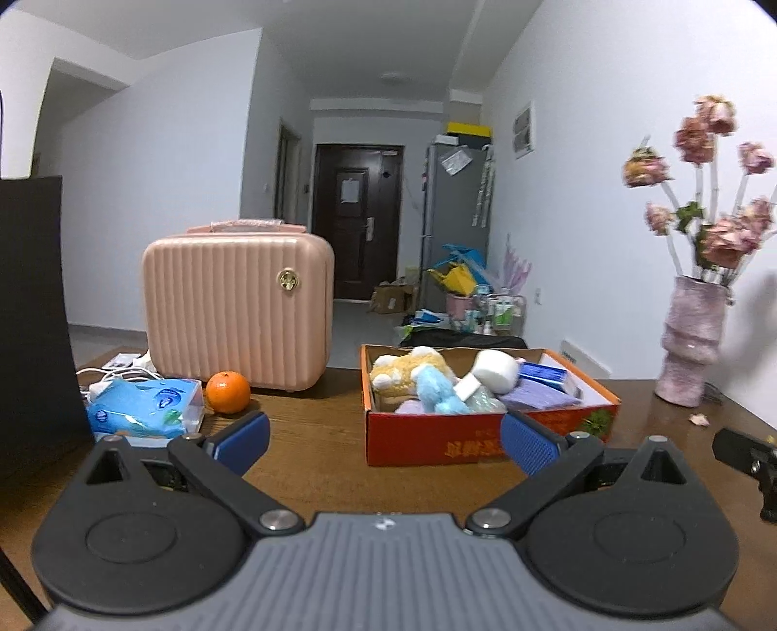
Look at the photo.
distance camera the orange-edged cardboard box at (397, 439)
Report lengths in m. 0.367 m
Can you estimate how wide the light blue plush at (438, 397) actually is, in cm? 3.7 cm
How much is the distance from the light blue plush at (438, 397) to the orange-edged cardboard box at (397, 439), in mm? 61 mm
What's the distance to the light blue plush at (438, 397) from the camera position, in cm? 37.5 cm
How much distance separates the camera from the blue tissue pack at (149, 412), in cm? 34.0 cm
